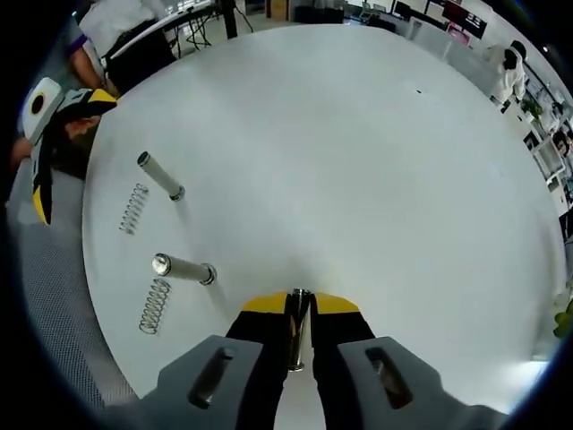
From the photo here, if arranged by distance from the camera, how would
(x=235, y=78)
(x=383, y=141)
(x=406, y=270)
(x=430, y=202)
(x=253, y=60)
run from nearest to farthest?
(x=406, y=270) → (x=430, y=202) → (x=383, y=141) → (x=235, y=78) → (x=253, y=60)

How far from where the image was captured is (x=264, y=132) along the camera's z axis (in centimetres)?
18.0

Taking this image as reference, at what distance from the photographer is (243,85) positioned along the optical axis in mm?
225

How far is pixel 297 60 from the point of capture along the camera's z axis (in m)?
0.266

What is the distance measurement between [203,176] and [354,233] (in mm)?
139

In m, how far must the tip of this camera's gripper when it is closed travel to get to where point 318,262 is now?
0.030

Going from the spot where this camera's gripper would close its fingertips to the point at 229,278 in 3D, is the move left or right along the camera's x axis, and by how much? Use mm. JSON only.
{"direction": "left", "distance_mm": 50}

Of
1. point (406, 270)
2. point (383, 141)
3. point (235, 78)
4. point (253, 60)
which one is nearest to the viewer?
point (406, 270)

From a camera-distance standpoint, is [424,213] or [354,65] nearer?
[424,213]

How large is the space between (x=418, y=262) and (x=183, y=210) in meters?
0.204

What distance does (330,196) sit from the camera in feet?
0.494

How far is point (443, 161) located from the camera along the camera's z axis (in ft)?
0.568

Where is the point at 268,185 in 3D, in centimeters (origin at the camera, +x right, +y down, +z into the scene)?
(-2.1, -2.2, 15.4)

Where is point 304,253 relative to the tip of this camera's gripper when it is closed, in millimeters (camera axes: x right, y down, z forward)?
(4, -33, 7)

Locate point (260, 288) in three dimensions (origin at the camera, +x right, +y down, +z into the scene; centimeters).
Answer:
(-2.3, 5.2, 12.2)

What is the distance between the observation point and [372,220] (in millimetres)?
142

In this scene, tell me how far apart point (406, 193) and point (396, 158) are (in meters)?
0.042

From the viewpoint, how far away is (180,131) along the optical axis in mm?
187

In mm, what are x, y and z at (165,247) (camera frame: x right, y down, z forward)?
(-108, 30, 132)

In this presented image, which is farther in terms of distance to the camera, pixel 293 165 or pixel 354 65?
pixel 354 65

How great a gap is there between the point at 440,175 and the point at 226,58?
0.437 meters

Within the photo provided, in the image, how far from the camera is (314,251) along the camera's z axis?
13.3 cm

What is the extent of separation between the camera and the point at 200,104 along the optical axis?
0.209 metres

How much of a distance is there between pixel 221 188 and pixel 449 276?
21.9 cm

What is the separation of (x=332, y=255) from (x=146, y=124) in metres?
0.311

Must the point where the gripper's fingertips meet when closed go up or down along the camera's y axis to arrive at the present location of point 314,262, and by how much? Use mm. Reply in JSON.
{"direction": "up", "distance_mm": 27}

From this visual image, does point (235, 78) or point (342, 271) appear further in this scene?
point (235, 78)
